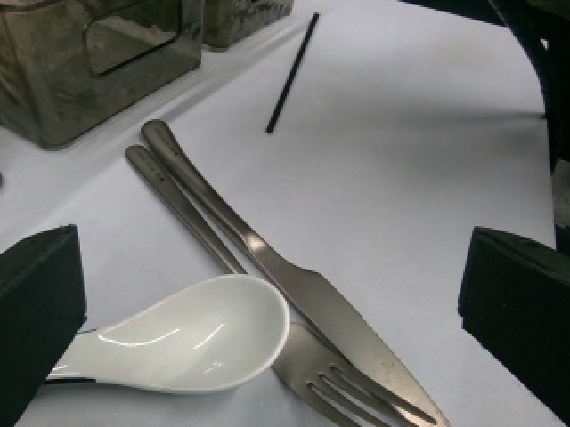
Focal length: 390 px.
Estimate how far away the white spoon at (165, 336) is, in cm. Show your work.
Real size ≈ 3.4 cm
Edges: (152, 306), (189, 391)
Size in pixels = √((189 - 152)² + (391 - 306)²) = 93 px
Distance = focal length · real size / size in pixels = 390 · 3.4 / 93 = 14.3 cm
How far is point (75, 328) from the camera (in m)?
0.08
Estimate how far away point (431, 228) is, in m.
0.21
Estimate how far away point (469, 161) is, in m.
0.26
